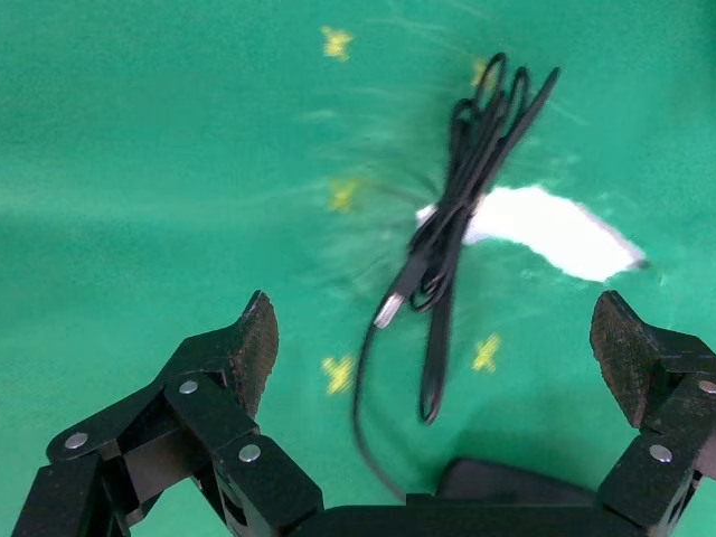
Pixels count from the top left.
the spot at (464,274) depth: 9.1 in
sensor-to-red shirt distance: Red shirt not found
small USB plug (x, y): (389,308)
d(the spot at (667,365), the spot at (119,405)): 4.6 in
